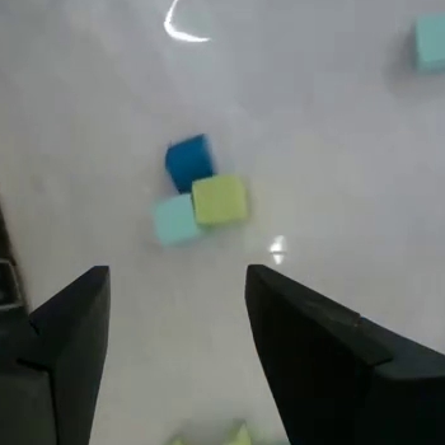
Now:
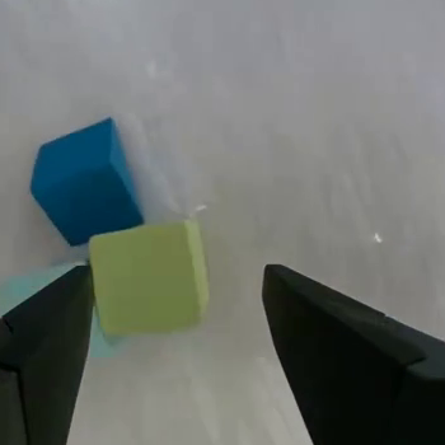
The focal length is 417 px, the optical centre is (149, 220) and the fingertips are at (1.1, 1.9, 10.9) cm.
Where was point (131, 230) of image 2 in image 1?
[211, 178]
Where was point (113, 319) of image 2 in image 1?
[202, 216]
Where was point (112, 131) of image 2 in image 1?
[203, 140]
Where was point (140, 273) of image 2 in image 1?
[216, 193]
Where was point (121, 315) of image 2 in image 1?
[208, 211]
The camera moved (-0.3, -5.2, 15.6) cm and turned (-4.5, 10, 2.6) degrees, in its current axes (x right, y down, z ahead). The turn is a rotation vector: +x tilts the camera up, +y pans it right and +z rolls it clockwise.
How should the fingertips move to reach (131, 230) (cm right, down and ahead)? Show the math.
In image 1: (211, 178)
Lens distortion: small
Corrected for the turn = (211, 178) rotated by (4.5, -10, -2.6) degrees = (135, 144)
Parallax in y = 144 − 230 = -86 px
Pixels from centre = 144 − 220 = -76 px
Depth = (focal length × move down − pixels from centre × move ahead) ÷ parallax = (417 × (-5.2) − (-76) × 15.6) ÷ (-86) = (-2168.4 − (-1185.6)) ÷ (-86) = -982.8 ÷ (-86) = 11.4 cm
Right of the camera = (x − centre x) × depth ÷ focal length = (131 − 149) × 11.4 ÷ 417 = -0.5 cm
Down from the camera = (y − centre y) × depth ÷ focal length = (230 − 220) × 11.4 ÷ 417 = 0.3 cm
Offset = (right, down, depth) − fingertips = (-0.5, 0.3, 11.4) − (1.1, 1.9, 10.9) = (-1.6, -1.6, 0.5) cm
Would closing now pinch that exact spot? maybe
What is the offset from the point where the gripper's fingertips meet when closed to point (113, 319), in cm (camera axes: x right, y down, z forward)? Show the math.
In image 1: (202, 216)
Lens distortion: small
Corrected for the turn = (202, 216) rotated by (4.5, -10, -2.6) degrees = (128, 182)
Parallax in y = 182 − 319 = -137 px
Pixels from centre = 182 − 220 = -38 px
Depth = (focal length × move down − pixels from centre × move ahead) ÷ parallax = (417 × (-5.2) − (-38) × 15.6) ÷ (-137) = (-2168.4 − (-592.8)) ÷ (-137) = -1575.6 ÷ (-137) = 11.5 cm
Right of the camera = (x − centre x) × depth ÷ focal length = (113 − 149) × 11.5 ÷ 417 = -1.0 cm
Down from the camera = (y − centre y) × depth ÷ focal length = (319 − 220) × 11.5 ÷ 417 = 2.7 cm
Offset = (right, down, depth) − fingertips = (-1.0, 2.7, 11.5) − (1.1, 1.9, 10.9) = (-2.1, 0.8, 0.6) cm
Would closing now pinch that exact spot? maybe
